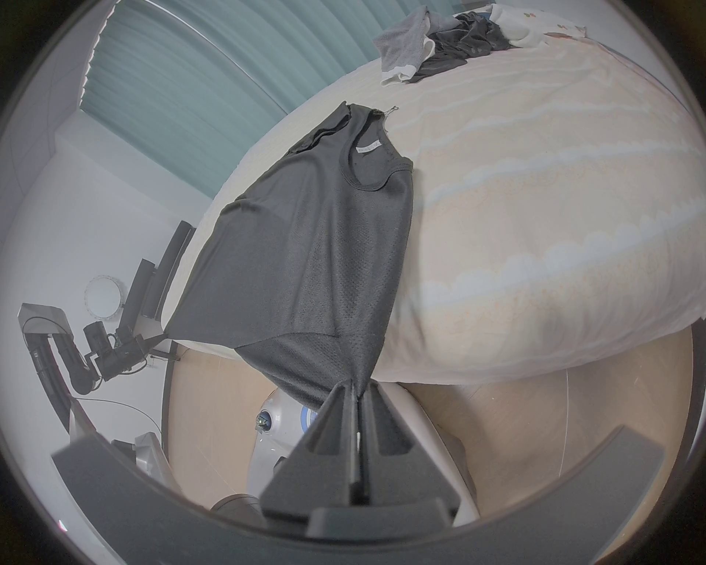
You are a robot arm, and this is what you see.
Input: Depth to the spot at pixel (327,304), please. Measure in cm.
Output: Around 14 centimeters.
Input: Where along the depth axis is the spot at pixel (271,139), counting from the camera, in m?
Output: Roughly 0.76 meters.
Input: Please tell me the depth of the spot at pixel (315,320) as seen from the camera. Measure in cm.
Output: The spot at pixel (315,320) sits about 14 centimeters away.
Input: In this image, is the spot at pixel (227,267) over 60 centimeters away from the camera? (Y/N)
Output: N.
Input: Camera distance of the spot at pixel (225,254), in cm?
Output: Roughly 34 centimeters.
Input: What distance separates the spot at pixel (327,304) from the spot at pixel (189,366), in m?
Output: ~2.08 meters
